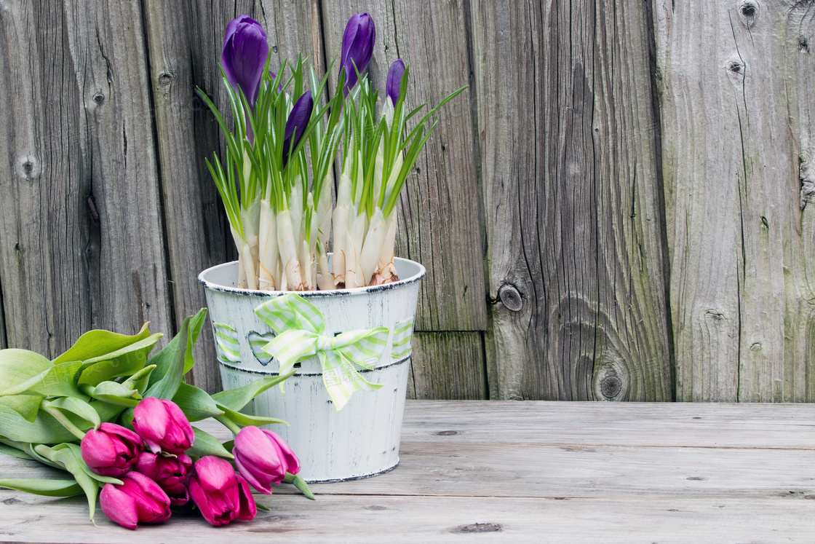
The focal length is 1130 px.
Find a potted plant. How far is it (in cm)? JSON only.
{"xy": [293, 245], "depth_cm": 70.7}
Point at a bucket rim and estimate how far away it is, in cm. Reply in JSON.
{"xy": [312, 293], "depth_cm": 68.1}
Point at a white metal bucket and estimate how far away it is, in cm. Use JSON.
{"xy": [305, 389], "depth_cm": 69.6}
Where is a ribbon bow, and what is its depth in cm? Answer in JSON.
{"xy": [316, 341], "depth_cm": 68.2}
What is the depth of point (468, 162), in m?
0.841
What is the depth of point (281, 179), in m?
0.700
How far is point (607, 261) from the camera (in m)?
0.843
